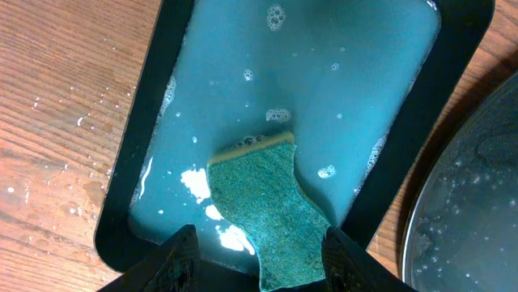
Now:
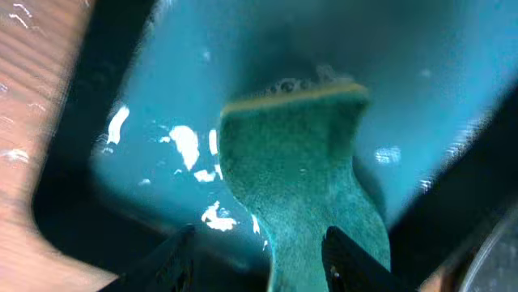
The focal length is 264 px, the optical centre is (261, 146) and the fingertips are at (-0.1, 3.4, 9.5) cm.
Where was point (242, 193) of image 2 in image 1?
[228, 214]
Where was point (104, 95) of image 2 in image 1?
[135, 164]
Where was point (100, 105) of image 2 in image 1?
[133, 171]
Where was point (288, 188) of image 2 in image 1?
[257, 207]
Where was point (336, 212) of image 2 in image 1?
[292, 219]
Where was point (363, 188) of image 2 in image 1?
[310, 200]
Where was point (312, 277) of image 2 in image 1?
[287, 269]
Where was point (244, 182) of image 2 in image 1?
[228, 206]
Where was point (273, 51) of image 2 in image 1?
[237, 121]
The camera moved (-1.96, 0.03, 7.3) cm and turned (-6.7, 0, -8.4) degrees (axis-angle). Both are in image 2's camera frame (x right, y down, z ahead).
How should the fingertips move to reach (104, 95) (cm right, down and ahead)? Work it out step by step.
Same point in image 1: (135, 164)
Lens distortion: small
Corrected for the turn = (135, 164) rotated by (6.7, 0, 8.4) degrees = (136, 115)
Shift in x = 136 - 104 = 32 px
Pixels from centre = 136 - 261 = -125 px
Depth = (focal length * move right - pixels from centre * move ahead) / shift = (264 * (-1.96) - (-125) * 7.3) / 32 = (-517.44 - (-912.5)) / 32 = 395.06 / 32 = 12.3 cm
Right of the camera = (x - centre x) * depth / focal length = (104 - 261) * 12.3 / 264 = -7.3 cm
Down from the camera = (y - centre y) * depth / focal length = (95 - 146) * 12.3 / 264 = -2.4 cm
From the fingertips = (right, down, depth) - fingertips = (-7.3, -2.4, 12.3) - (-0.1, 3.4, 9.5) = (-7.2, -5.8, 2.8) cm
Is that point where the fingertips would close? no
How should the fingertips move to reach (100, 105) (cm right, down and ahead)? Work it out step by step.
Same point in image 1: (133, 171)
Lens distortion: small
Corrected for the turn = (133, 171) rotated by (6.7, 0, 8.4) degrees = (133, 121)
Shift in x = 133 - 100 = 33 px
Pixels from centre = 133 - 261 = -128 px
Depth = (focal length * move right - pixels from centre * move ahead) / shift = (264 * (-1.96) - (-128) * 7.3) / 33 = (-517.44 - (-934.4)) / 33 = 416.96 / 33 = 12.6 cm
Right of the camera = (x - centre x) * depth / focal length = (100 - 261) * 12.6 / 264 = -7.7 cm
Down from the camera = (y - centre y) * depth / focal length = (105 - 146) * 12.6 / 264 = -2.0 cm
From the fingertips = (right, down, depth) - fingertips = (-7.7, -2.0, 12.6) - (-0.1, 3.4, 9.5) = (-7.6, -5.4, 3.1) cm
Is that point where the fingertips would close? no
